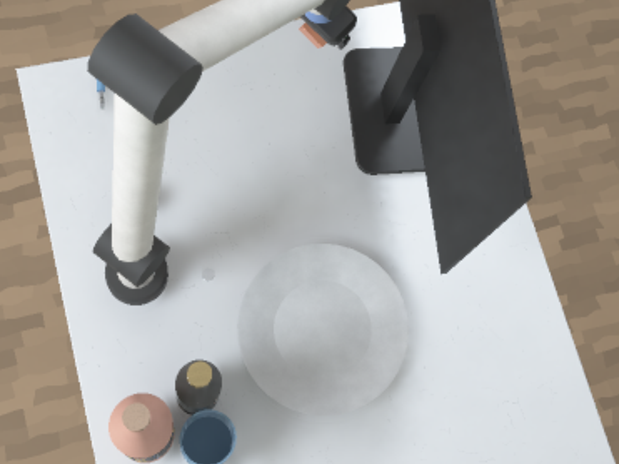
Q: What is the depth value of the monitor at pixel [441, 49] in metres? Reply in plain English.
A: The range from the camera to the monitor at pixel [441, 49] is 1.28 metres.
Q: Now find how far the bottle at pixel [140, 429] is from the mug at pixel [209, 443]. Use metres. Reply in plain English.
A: The straight-line distance between the mug at pixel [209, 443] and the bottle at pixel [140, 429] is 0.30 metres.
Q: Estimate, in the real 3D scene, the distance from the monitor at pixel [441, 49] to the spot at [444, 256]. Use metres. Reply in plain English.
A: The segment joining the monitor at pixel [441, 49] and the spot at [444, 256] has a length of 0.29 metres.
